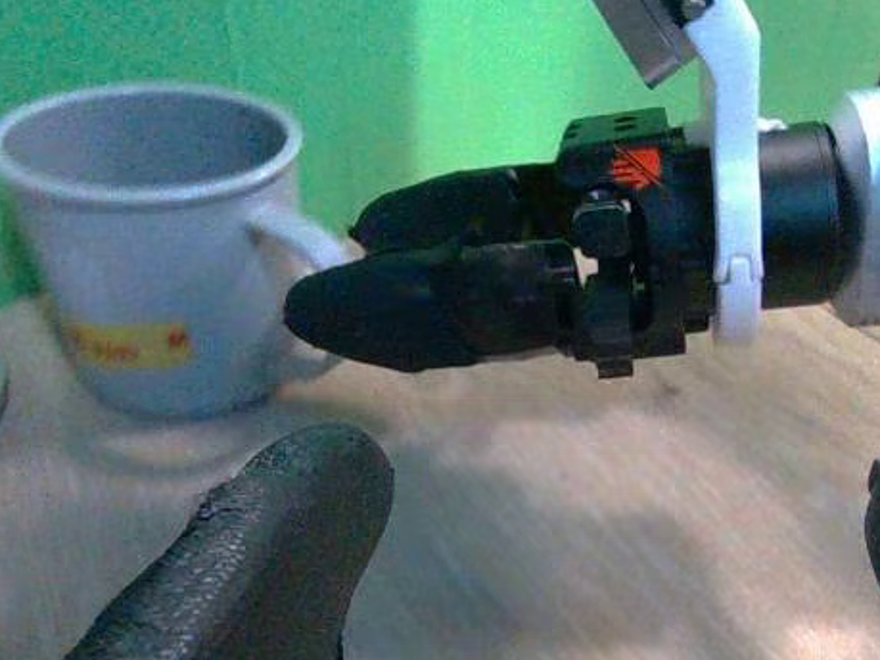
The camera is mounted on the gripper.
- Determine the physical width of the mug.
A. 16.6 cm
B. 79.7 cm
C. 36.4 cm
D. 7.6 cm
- D. 7.6 cm
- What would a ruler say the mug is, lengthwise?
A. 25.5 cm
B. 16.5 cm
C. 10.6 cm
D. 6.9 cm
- C. 10.6 cm
